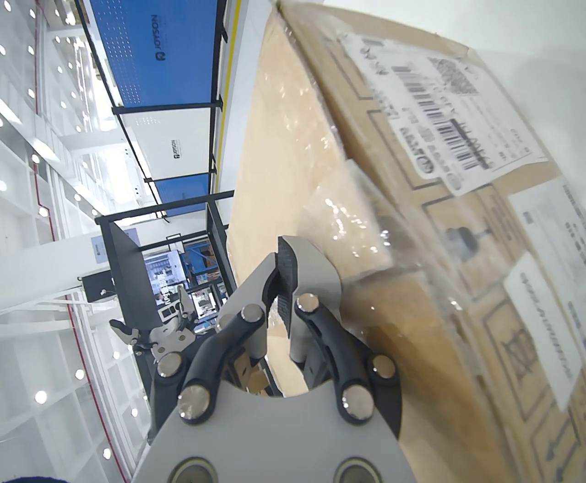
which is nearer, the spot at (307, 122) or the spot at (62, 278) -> The spot at (307, 122).
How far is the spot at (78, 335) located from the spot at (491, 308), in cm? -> Approx. 555.1 centimeters.
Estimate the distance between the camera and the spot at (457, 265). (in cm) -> Approx. 6.4 centimeters.
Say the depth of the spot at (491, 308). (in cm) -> Approx. 6.2 centimeters.
